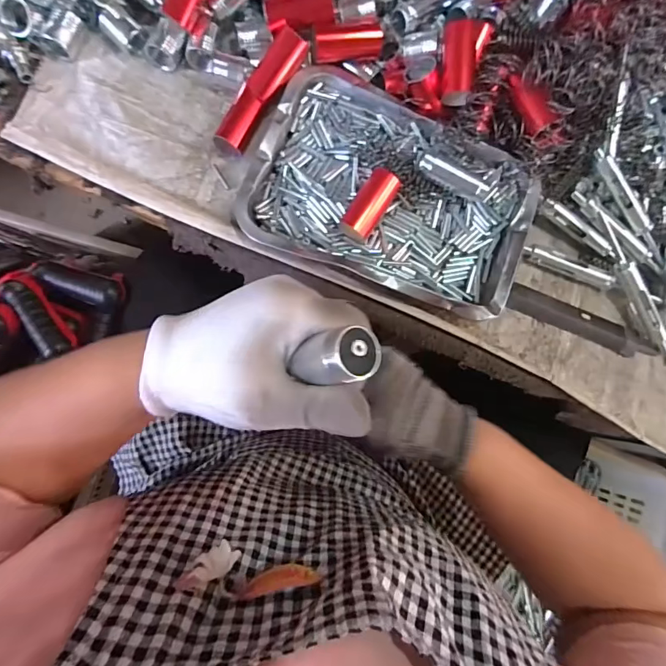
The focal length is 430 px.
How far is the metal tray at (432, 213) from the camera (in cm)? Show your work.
Opposite edges: (252, 140), (526, 238)
True size ≈ 27.4 cm
Apparent size = √((526 - 252)² + (238 - 140)²) = 291 px
Depth = focal length × true size / apparent size = 430 × 27.4 / 291 = 40.5 cm
